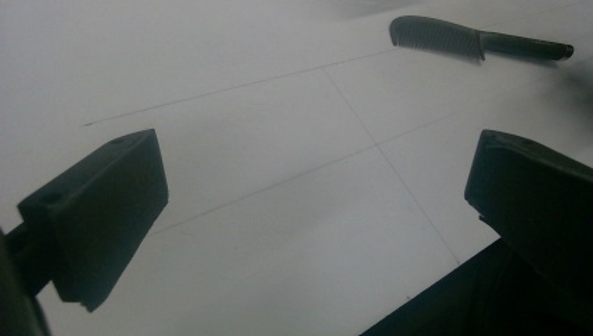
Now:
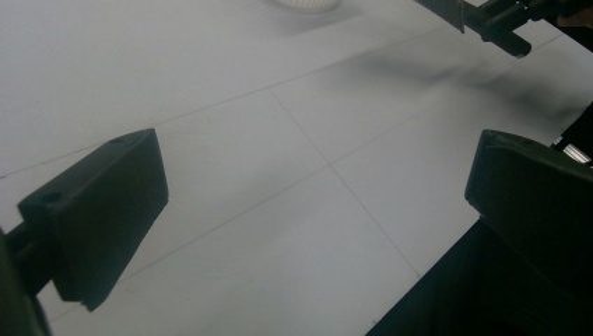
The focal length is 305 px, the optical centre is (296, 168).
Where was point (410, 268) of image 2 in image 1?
[450, 253]
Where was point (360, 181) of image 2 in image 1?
[406, 163]
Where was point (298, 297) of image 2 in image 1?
[335, 262]
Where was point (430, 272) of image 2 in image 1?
[470, 260]
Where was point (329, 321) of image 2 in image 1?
[363, 289]
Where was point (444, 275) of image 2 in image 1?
[485, 265]
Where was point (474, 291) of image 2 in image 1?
[517, 286]
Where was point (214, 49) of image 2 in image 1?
[274, 28]
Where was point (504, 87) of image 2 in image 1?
[575, 85]
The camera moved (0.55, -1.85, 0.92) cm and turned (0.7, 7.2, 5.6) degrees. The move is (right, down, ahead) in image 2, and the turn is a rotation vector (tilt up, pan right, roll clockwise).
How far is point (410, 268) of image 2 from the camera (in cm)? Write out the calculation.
Same point in image 1: (450, 253)
Lens distortion: small
Without the rotation = (450, 253) rotated by (-0.7, -7.2, -5.6) degrees = (412, 239)
Parallax in y = 239 − 268 = -29 px
Pixels from centre = 239 − 168 = 71 px
Depth = (focal length × move down − pixels from centre × move ahead) / parallax = (305 × (-1.85) − 71 × 0.92) / (-29) = (-564.25 − 65.32) / (-29) = -629.57 / (-29) = 21.7 cm
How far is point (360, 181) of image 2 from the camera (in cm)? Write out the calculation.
Same point in image 1: (406, 163)
Lens distortion: small
Without the rotation = (406, 163) rotated by (-0.7, -7.2, -5.6) degrees = (364, 158)
Parallax in y = 158 − 181 = -23 px
Pixels from centre = 158 − 168 = -10 px
Depth = (focal length × move down − pixels from centre × move ahead) / parallax = (305 × (-1.85) − (-10) × 0.92) / (-23) = (-564.25 − (-9.2)) / (-23) = -555.05 / (-23) = 24.1 cm
